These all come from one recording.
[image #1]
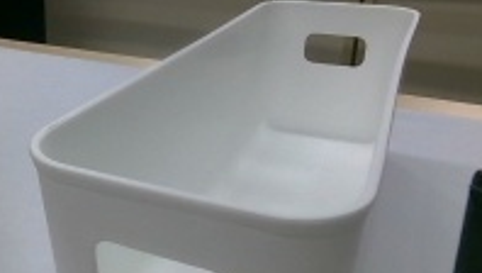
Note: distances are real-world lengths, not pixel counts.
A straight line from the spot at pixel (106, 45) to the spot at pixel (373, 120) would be 1548 mm long.
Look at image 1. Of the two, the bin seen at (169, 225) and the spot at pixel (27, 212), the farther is the spot at pixel (27, 212).
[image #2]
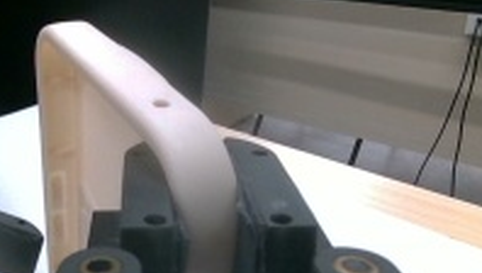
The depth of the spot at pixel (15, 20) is 1470 mm.
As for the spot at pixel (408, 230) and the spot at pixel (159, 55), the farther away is the spot at pixel (159, 55).
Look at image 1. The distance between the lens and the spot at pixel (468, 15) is 1460 mm.
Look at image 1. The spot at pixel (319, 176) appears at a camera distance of 347 mm.
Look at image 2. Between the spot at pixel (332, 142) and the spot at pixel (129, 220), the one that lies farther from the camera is the spot at pixel (332, 142).
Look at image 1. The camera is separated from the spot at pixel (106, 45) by 1795 mm.
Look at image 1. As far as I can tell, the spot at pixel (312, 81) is 389 mm from the camera.
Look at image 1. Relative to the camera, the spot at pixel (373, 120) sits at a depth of 385 mm.
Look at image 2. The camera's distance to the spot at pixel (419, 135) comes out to 1550 mm.
